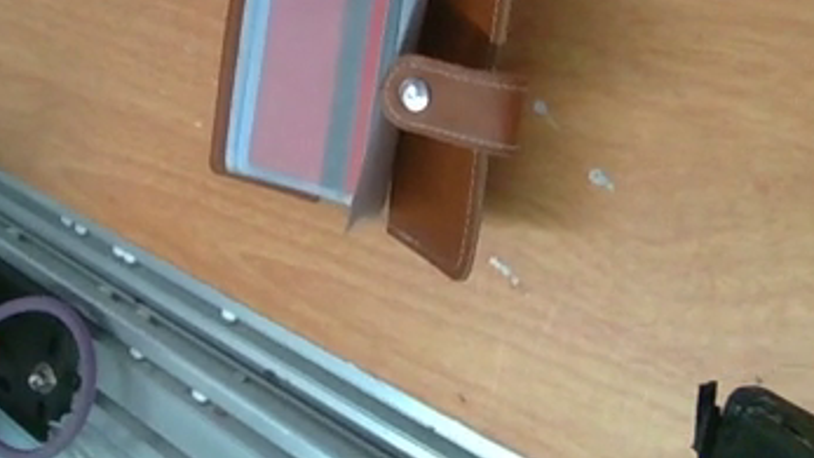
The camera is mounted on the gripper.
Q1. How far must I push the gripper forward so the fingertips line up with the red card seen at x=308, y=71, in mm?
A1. 247 mm

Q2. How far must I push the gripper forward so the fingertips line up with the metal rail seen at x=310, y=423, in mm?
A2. 206 mm

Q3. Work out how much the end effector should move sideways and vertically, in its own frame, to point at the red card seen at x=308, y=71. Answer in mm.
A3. right 8 mm and down 67 mm

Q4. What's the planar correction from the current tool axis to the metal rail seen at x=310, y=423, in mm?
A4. right 10 mm and down 202 mm

